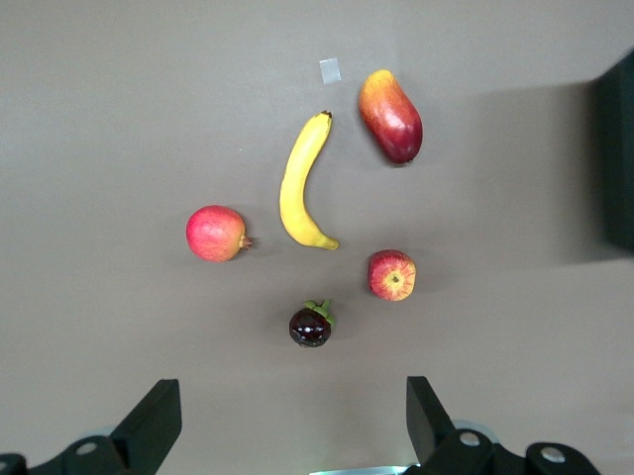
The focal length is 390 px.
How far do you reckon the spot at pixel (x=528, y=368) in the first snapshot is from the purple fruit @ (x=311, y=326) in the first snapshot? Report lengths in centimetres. 36.4
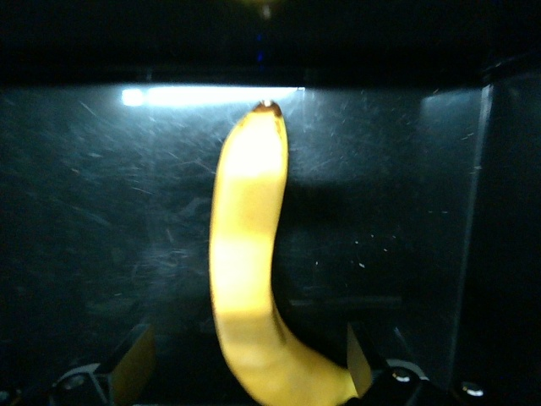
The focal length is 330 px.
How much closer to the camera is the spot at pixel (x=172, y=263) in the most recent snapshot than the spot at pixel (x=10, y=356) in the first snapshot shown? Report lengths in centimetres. 40.0
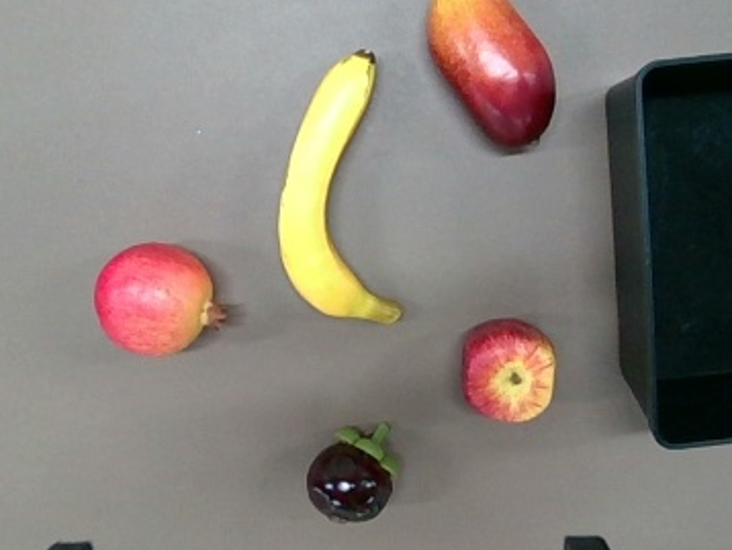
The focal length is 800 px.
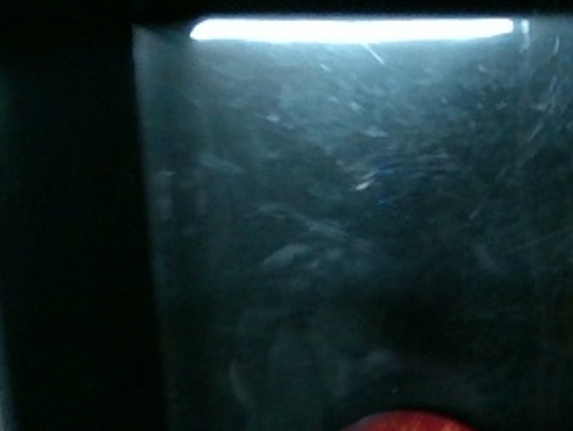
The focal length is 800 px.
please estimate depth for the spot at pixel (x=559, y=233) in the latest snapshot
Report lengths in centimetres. 25.9
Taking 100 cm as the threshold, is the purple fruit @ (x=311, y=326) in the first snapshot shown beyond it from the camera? no
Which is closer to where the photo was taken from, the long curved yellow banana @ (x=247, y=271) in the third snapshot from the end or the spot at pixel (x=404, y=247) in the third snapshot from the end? long curved yellow banana @ (x=247, y=271) in the third snapshot from the end
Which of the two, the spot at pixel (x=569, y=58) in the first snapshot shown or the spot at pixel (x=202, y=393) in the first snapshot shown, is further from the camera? spot at pixel (x=202, y=393) in the first snapshot shown
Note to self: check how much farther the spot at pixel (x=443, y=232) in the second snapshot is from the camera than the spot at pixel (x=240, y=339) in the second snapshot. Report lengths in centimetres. 2.8
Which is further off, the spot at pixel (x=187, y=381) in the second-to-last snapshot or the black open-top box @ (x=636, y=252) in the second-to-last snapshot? spot at pixel (x=187, y=381) in the second-to-last snapshot
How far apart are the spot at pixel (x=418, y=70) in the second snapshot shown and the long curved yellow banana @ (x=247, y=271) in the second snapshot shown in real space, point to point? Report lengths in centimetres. 14.3
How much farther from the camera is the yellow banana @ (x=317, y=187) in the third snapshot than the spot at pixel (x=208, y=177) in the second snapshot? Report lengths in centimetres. 34.0
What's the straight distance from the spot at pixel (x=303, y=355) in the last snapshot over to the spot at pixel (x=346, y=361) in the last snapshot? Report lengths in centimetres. 1.5
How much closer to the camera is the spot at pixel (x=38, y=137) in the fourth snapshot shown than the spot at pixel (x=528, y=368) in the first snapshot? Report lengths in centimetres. 40.6
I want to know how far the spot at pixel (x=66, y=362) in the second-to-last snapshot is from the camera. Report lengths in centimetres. 59.5
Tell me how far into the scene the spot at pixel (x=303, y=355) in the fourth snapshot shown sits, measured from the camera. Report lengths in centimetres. 27.2
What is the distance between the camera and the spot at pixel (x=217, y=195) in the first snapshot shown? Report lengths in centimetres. 54.7
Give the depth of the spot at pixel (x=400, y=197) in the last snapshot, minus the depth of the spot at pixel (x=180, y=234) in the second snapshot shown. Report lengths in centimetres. 6.6
